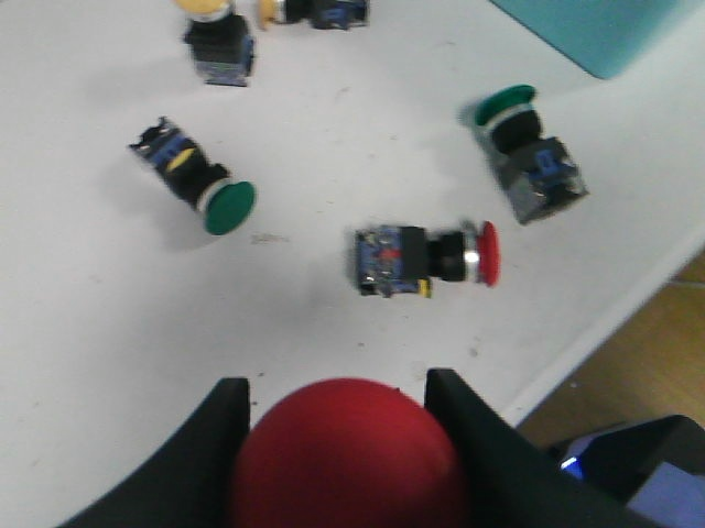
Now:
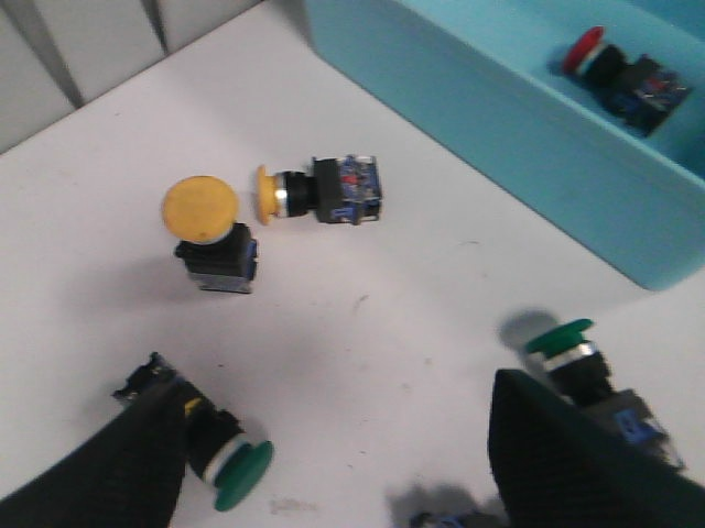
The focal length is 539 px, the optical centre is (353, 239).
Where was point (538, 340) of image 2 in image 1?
[484, 105]
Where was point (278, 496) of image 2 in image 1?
[258, 232]
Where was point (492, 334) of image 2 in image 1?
[452, 116]
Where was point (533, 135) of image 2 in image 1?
out of view
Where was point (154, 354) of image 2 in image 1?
[163, 117]
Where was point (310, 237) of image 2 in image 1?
[303, 41]
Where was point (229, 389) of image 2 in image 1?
[226, 157]
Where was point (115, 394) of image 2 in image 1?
[130, 146]
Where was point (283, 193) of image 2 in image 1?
out of view
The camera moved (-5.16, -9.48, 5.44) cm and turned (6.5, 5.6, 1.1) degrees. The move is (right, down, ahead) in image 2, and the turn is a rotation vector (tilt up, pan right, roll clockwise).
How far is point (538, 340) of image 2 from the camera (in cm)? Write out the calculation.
Match in image 1: (484, 105)
Lens distortion: small
With the camera's turn undone = (484, 105) rotated by (-6.5, -5.6, -1.1) degrees = (425, 168)
Parallax in y = 168 − 340 = -172 px
Pixels from centre = 168 − 239 = -71 px
Depth = (focal length × move down − pixels from centre × move ahead) ÷ parallax = (539 × (-9.48) − (-71) × 5.44) ÷ (-172) = (-5109.72 − (-386.24)) ÷ (-172) = -4723.48 ÷ (-172) = 27.5 cm
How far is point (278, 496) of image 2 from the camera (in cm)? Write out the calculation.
Match in image 1: (258, 232)
Lens distortion: small
With the camera's turn undone = (258, 232) rotated by (-6.5, -5.6, -1.1) degrees = (202, 296)
Parallax in y = 296 − 496 = -200 px
Pixels from centre = 296 − 239 = 57 px
Depth = (focal length × move down − pixels from centre × move ahead) ÷ parallax = (539 × (-9.48) − 57 × 5.44) ÷ (-200) = (-5109.72 − 310.08) ÷ (-200) = -5419.8 ÷ (-200) = 27.1 cm
